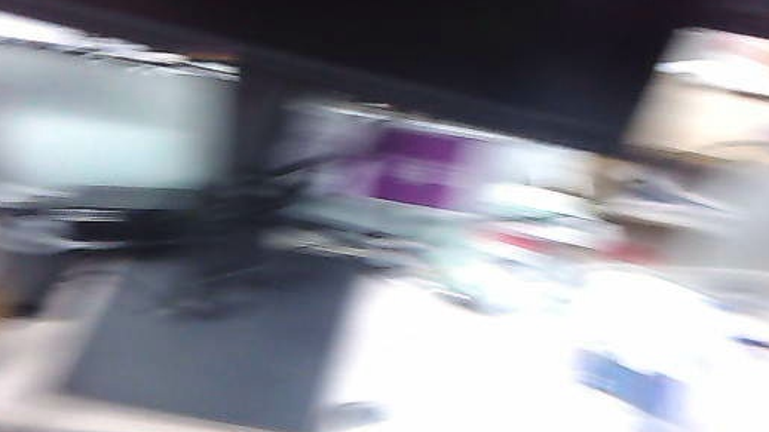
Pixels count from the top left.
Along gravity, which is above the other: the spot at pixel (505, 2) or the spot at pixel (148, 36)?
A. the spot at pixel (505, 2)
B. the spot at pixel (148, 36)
A
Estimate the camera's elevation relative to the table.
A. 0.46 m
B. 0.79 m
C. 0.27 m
A
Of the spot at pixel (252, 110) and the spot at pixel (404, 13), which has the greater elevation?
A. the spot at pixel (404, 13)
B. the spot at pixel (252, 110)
A
